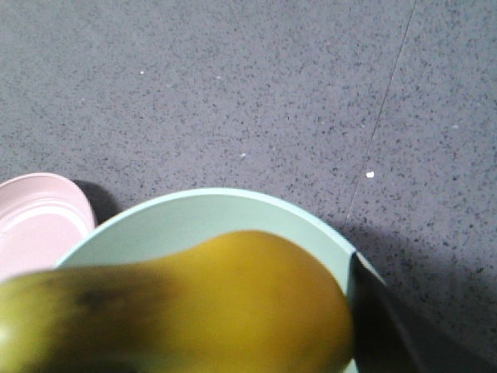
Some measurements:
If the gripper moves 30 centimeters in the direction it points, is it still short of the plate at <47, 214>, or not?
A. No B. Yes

A. No

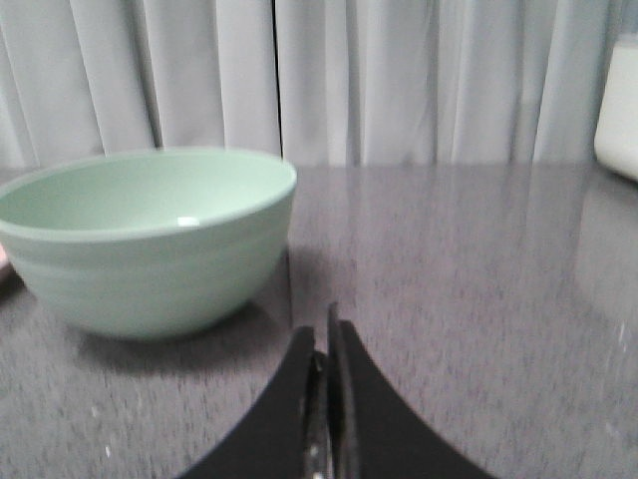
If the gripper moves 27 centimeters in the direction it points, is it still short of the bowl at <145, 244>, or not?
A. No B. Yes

A. No

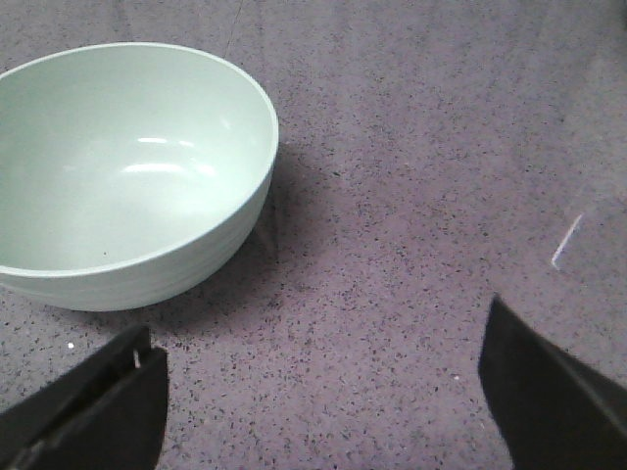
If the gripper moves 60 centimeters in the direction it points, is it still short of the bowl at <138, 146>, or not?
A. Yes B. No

B. No

